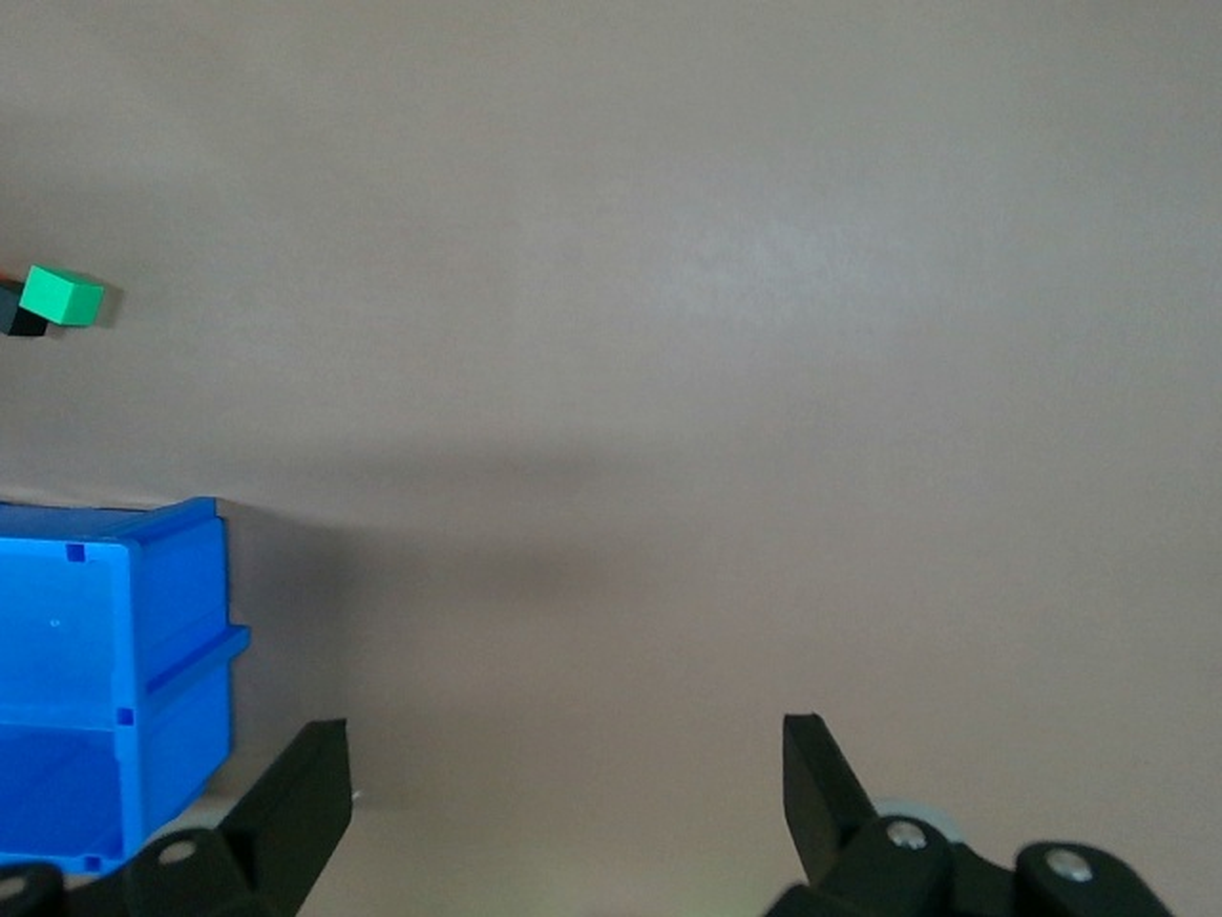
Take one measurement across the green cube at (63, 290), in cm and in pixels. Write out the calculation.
Actual size ≈ 4.1 cm
Edges: (54, 321), (70, 272)
Size in the image = √((70 − 54)² + (321 − 272)²) = 52 px
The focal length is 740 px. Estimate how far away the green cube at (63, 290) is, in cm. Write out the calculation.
Depth = focal length × actual size / size in the image = 740 × 4.1 / 52 = 58.3 cm
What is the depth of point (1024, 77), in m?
0.550
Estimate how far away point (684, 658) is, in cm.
63.8
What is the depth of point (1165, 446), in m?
0.585
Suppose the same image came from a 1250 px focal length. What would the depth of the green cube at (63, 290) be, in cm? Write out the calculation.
Depth = focal length × actual size / size in the image = 1250 × 4.1 / 52 = 98.6 cm
